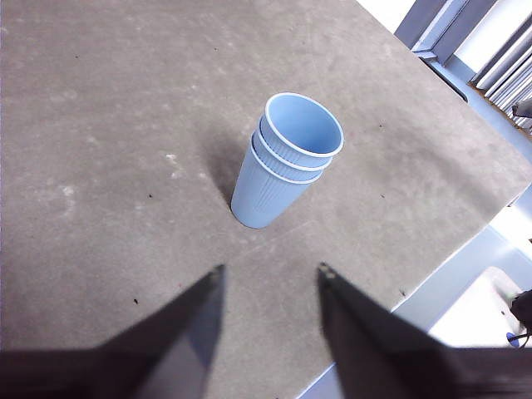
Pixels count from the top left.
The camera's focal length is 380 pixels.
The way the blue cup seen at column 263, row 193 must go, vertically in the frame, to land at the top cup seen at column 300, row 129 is up.
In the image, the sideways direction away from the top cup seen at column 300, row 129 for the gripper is left.
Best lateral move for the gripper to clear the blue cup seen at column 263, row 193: right.
